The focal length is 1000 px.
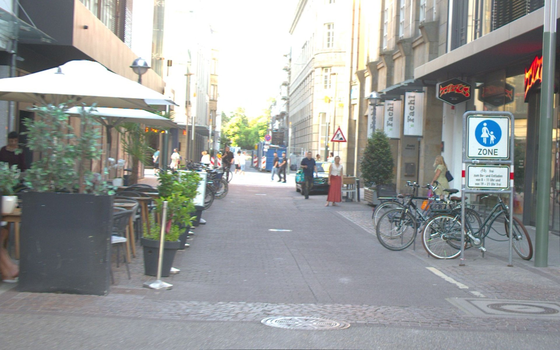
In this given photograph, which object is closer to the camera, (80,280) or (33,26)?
(80,280)

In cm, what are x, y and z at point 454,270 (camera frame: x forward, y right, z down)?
(1406, 248, 139)

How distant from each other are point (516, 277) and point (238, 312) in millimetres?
5183

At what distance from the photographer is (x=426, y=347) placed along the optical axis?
8.12m

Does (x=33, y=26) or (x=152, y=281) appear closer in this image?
(x=152, y=281)

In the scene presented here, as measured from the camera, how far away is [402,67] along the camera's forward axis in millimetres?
42293

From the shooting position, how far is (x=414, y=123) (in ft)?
109

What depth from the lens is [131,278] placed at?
39.3 ft

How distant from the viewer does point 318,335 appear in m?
8.41

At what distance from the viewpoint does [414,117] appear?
33.1m

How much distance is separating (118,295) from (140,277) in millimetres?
1595

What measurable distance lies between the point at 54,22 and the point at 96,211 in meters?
11.9

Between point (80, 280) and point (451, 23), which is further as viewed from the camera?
point (451, 23)

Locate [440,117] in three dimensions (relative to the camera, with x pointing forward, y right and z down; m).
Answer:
(32.76, 5.33, -1.76)

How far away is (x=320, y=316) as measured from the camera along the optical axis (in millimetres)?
9414

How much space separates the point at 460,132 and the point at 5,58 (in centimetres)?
1440

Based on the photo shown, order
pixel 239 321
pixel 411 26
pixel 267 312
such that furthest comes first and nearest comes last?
pixel 411 26, pixel 267 312, pixel 239 321

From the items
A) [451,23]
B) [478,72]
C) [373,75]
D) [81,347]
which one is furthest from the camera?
[373,75]

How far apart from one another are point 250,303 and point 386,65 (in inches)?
1478

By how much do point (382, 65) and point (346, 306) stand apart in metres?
37.5

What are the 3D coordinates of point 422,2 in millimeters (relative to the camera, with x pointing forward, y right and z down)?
(37982, 5493, -6365)

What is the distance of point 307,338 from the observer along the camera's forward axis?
8.20 metres

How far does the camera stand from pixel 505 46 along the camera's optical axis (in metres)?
20.5
